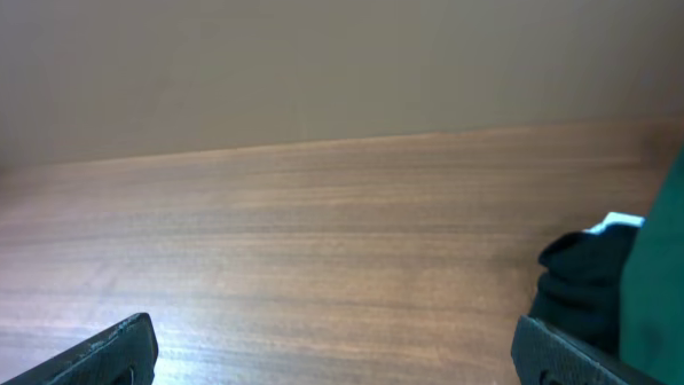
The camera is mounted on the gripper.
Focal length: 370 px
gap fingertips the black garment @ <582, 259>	25.1 cm
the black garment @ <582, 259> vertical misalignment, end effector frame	Down by 8.4 cm
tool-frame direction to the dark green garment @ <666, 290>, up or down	Down
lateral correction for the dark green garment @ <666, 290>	Right
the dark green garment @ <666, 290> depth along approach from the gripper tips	8.7 cm
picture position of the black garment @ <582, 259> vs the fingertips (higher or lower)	Higher
